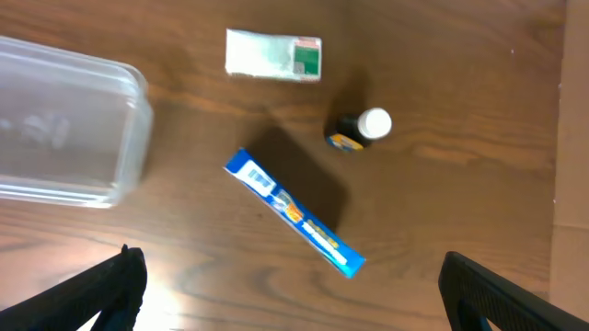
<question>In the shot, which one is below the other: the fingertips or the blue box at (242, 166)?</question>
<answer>The fingertips.</answer>
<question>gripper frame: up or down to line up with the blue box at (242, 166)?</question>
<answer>Down.</answer>
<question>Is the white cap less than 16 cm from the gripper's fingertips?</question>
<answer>No.</answer>
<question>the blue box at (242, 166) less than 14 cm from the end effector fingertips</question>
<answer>No.</answer>
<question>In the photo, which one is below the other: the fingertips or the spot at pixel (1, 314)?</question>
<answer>The spot at pixel (1, 314).</answer>
